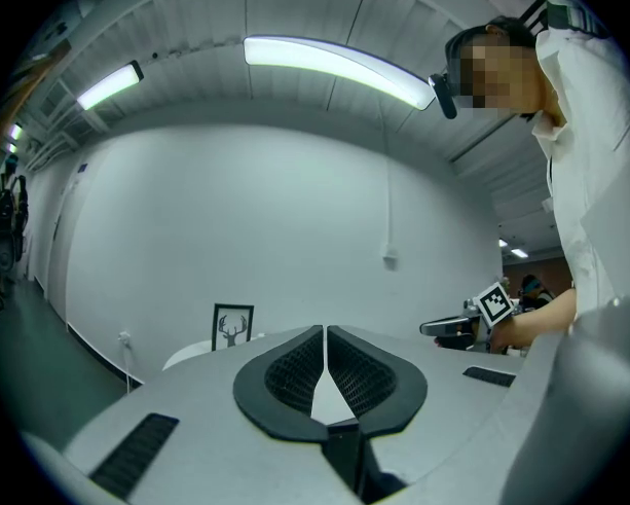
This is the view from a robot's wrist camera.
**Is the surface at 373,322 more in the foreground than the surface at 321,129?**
Yes

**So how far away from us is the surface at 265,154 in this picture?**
Approximately 38.4 inches

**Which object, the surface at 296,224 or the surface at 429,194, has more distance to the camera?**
The surface at 429,194

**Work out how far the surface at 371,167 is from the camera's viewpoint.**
Approximately 43.3 inches

